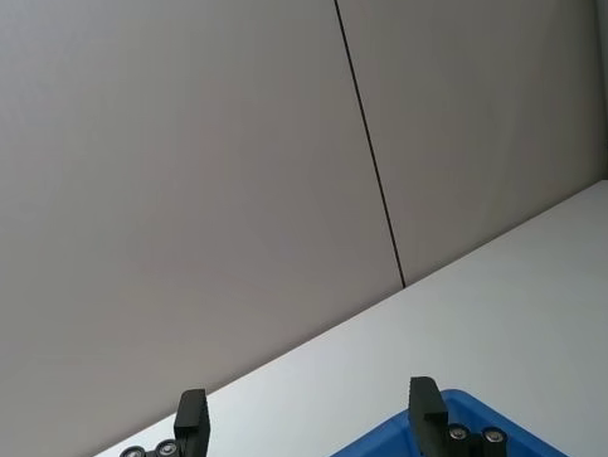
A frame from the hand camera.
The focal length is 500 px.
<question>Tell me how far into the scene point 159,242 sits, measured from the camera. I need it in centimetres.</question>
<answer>~48.9cm.</answer>
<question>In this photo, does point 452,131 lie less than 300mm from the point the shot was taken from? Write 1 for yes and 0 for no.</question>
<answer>0</answer>
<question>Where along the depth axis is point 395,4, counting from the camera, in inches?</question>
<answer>~22.8in.</answer>
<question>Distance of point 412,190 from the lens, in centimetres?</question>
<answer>~63.1cm.</answer>
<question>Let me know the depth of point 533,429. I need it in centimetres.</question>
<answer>~38.2cm.</answer>
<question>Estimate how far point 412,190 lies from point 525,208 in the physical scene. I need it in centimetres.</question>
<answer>~21.2cm.</answer>
